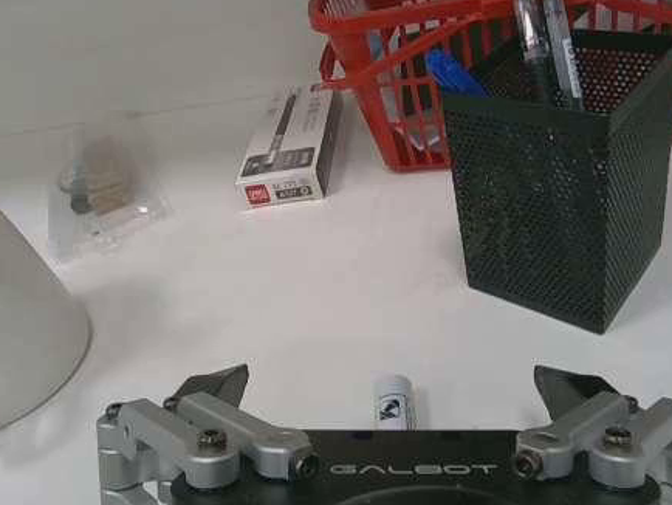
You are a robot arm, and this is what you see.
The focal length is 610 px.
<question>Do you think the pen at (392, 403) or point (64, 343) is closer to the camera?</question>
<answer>The pen at (392, 403).</answer>
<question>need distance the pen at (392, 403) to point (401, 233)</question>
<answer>About 130mm.</answer>
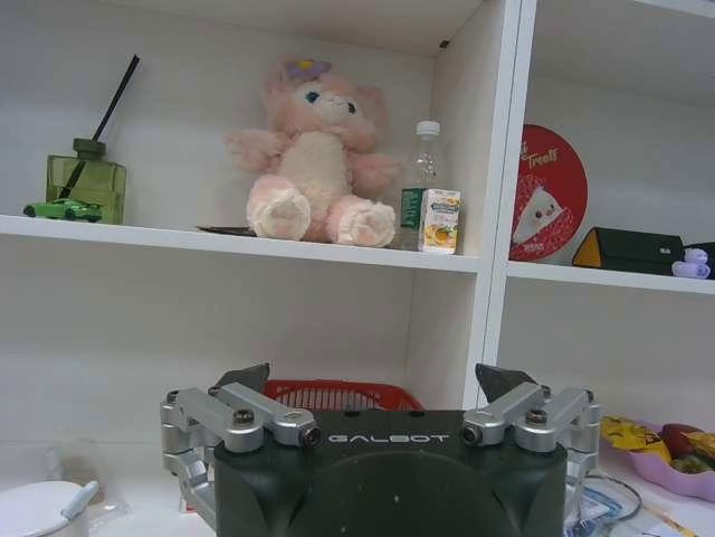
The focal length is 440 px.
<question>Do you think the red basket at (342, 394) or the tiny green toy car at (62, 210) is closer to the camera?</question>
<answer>The tiny green toy car.</answer>
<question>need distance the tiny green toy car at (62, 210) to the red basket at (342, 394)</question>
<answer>About 479mm.</answer>
